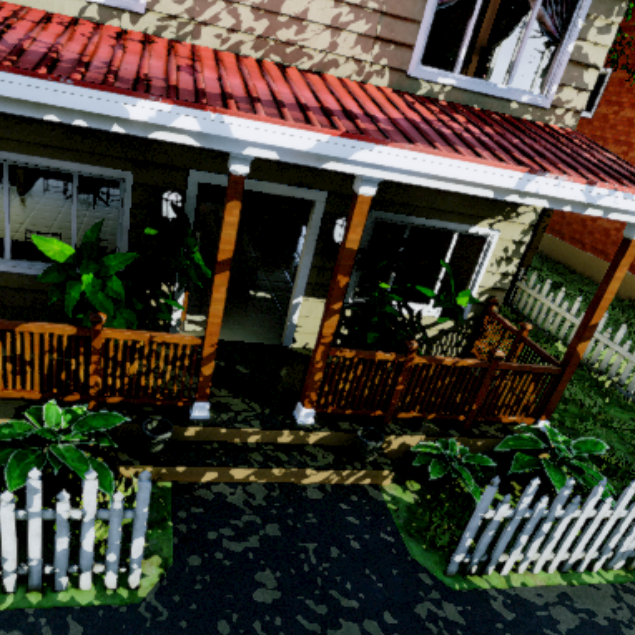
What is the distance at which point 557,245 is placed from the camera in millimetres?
18645

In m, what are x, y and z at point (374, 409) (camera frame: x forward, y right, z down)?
(6.30, 0.65, 1.10)

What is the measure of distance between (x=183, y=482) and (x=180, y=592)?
1.23 meters

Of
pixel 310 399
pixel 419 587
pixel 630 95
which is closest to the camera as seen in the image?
pixel 419 587

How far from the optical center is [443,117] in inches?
238

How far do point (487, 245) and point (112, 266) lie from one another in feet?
17.3

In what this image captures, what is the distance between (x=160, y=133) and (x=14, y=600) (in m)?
3.80

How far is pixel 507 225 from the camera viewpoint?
7.79 metres

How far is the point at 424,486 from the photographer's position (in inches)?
243

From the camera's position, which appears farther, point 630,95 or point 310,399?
point 630,95

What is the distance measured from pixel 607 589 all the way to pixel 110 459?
17.1 feet

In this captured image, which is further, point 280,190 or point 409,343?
point 280,190

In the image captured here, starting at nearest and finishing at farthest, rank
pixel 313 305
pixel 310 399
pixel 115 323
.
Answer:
pixel 115 323 → pixel 310 399 → pixel 313 305

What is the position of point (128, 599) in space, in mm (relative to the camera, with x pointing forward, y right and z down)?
(4044, -1524, 2266)

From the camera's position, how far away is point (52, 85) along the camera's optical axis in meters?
3.81

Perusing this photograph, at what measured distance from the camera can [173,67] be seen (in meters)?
4.78

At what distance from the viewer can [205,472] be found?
5302mm

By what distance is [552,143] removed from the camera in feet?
20.7

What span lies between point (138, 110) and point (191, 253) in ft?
6.01

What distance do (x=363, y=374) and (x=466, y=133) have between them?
2.74 meters

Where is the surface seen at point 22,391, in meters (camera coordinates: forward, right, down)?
(5.01, -2.94, 0.74)

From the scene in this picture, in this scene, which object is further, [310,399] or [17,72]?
[310,399]

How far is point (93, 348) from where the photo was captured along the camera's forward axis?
197 inches
